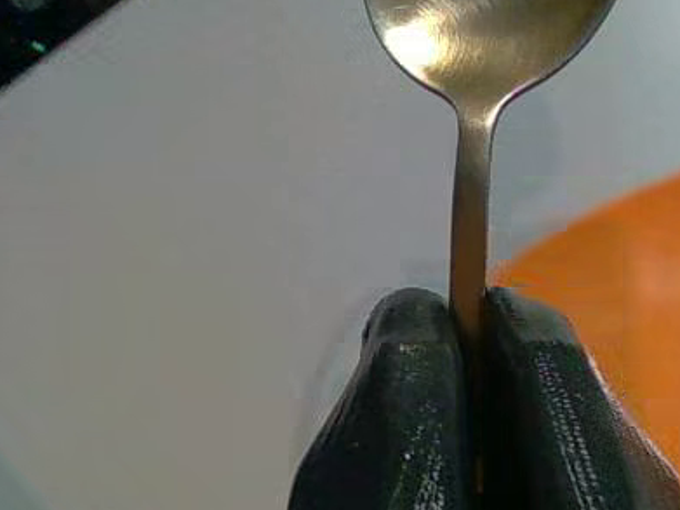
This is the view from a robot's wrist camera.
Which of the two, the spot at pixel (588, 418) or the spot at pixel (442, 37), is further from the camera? the spot at pixel (442, 37)
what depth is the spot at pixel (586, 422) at 2.5 in
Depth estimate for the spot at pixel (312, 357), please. 9.3 in
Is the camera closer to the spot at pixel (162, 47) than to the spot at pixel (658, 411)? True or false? false
